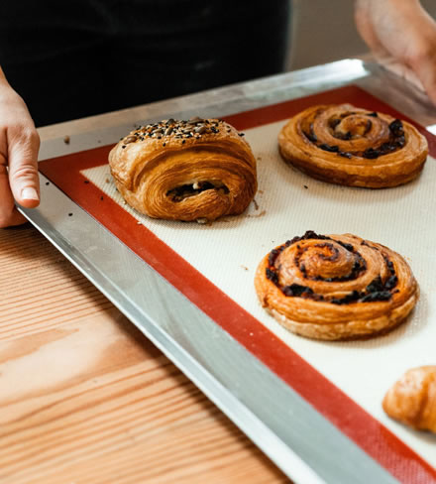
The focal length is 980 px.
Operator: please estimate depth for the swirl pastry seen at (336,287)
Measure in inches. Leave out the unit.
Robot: 25.7
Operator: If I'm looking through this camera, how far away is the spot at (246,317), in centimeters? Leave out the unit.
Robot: 65.6
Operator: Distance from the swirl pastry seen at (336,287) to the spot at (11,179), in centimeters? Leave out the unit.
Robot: 25.6
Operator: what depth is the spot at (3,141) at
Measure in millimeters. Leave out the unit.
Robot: 741
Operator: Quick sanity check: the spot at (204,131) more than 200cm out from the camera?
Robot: nope
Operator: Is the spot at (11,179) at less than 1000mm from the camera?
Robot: yep
